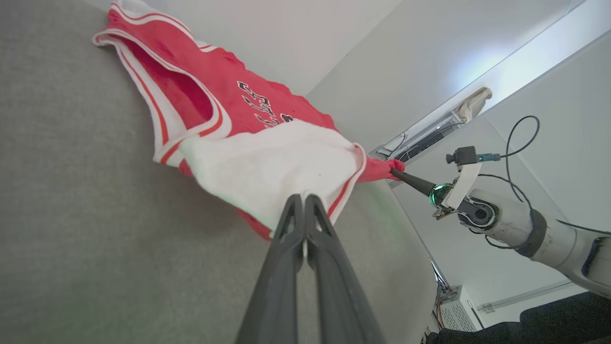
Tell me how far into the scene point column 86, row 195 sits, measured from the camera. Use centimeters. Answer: Close to 13.8 cm.
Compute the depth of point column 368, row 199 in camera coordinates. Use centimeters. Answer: It's roughly 45.2 cm from the lens.
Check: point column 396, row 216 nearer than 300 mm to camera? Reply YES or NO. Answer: NO
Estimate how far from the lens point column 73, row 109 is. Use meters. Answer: About 0.164 m.
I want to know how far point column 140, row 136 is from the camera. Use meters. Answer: I'd say 0.187 m.
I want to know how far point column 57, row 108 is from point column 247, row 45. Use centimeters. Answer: They're about 42.0 cm apart.
